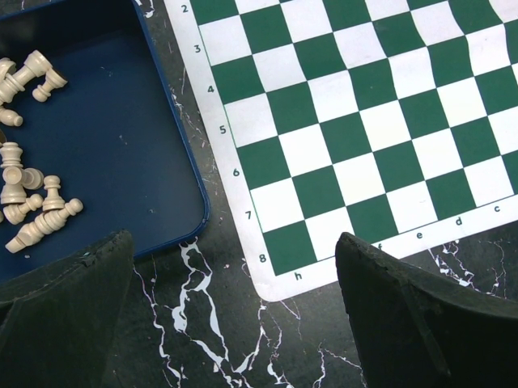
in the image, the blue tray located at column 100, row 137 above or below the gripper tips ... Above.
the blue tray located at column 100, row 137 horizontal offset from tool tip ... Left by 11.1 centimetres.
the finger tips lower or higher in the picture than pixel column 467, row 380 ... Higher.
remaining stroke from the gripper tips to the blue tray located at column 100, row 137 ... 13.9 centimetres.
